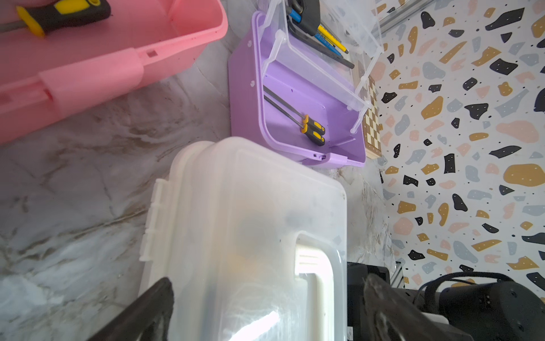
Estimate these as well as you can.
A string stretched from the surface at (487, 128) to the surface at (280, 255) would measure 0.703 m.
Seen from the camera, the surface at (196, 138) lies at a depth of 0.223 m.
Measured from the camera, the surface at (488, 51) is 0.493 m away.
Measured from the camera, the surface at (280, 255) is 0.119 m away.
